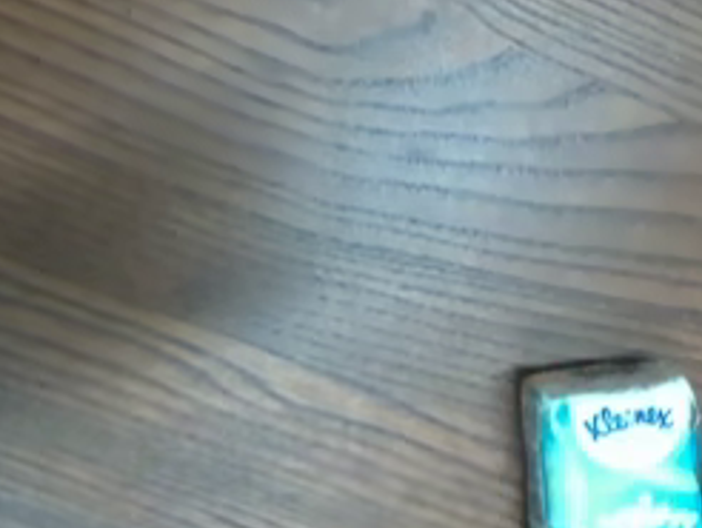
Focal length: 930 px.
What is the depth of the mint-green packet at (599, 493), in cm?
28.3
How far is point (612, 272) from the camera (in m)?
0.31
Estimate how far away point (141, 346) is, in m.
0.29
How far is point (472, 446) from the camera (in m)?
0.31
